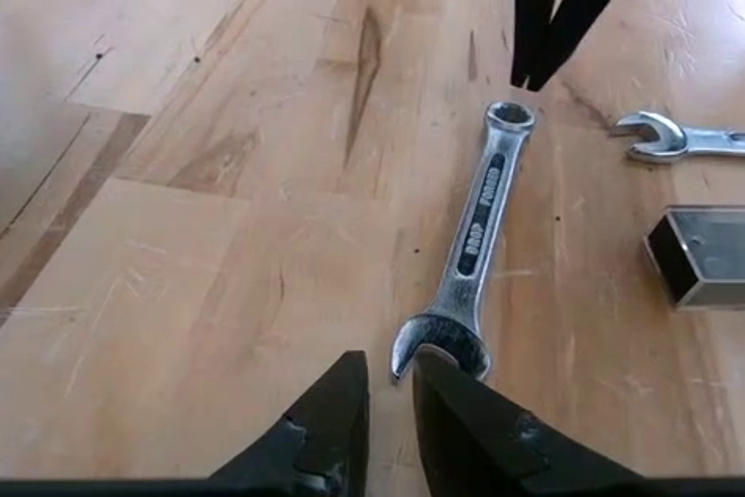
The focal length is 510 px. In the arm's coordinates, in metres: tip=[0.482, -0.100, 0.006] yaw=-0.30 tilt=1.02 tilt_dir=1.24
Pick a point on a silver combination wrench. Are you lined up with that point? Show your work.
Silver combination wrench: at (479, 221)
Going straight down, the gripper lands at: (388, 399)
Offset right in the image: about 0.028 m
Offset up in the image: about 0.053 m
Image right, in the arm's axes = (cos(yaw), sin(yaw)) = (cos(-0.30), sin(-0.30)) = (0.955, -0.296)
Image up, in the arm's axes = (-sin(yaw), cos(yaw)) = (0.296, 0.955)
Move = offset right * image right + offset up * image up = 0.028 * (0.955, -0.296) + 0.053 * (0.296, 0.955) = (0.042, 0.042) m
Goal = tip + move = (0.482, -0.100) + (0.042, 0.042) = (0.524, -0.058) m
Distance to move = sqrt(0.042^2 + 0.042^2) = 0.059 m
Lined up (within 0.02 m)? 0.059 >= 0.02, so no
